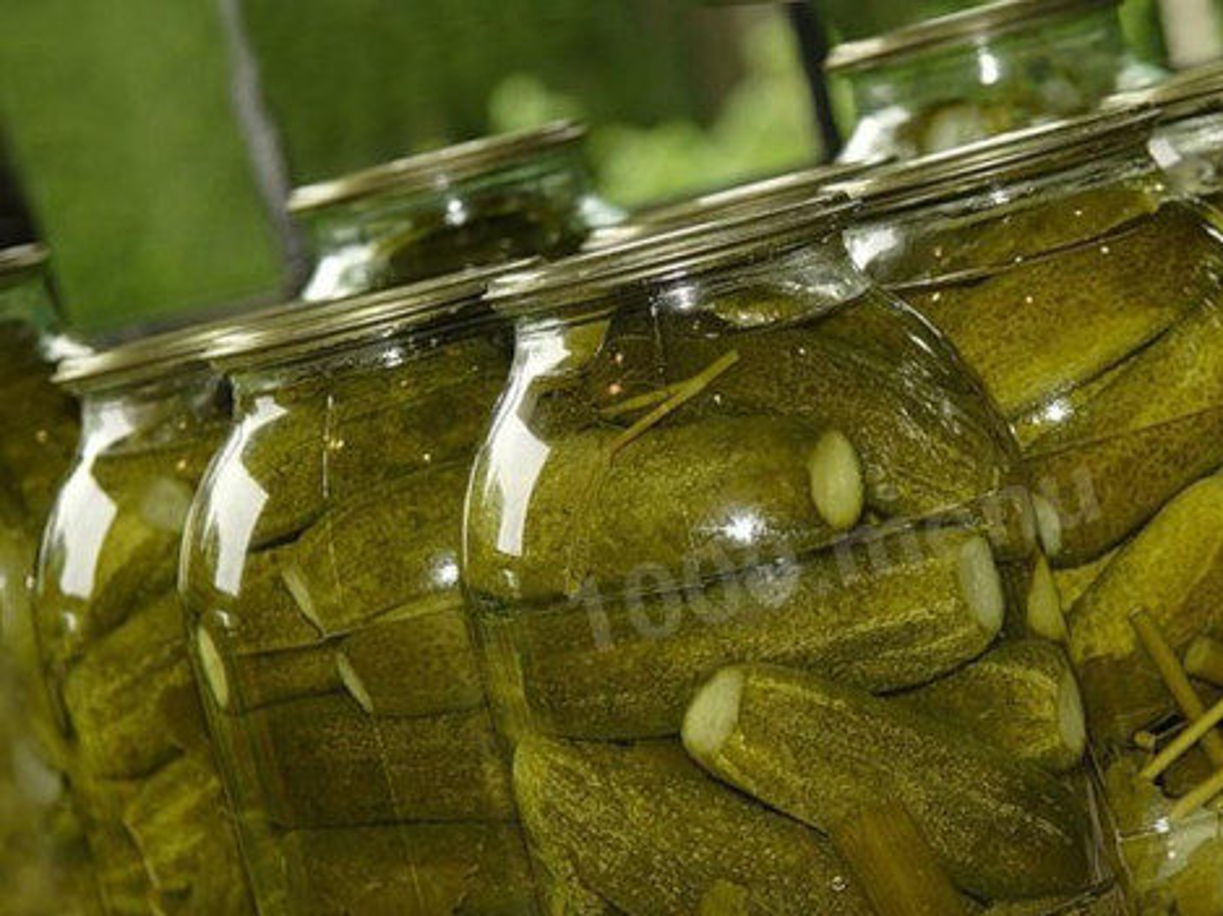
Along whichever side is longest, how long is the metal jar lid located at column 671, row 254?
8.6 centimeters
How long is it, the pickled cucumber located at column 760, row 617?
11.9 centimeters
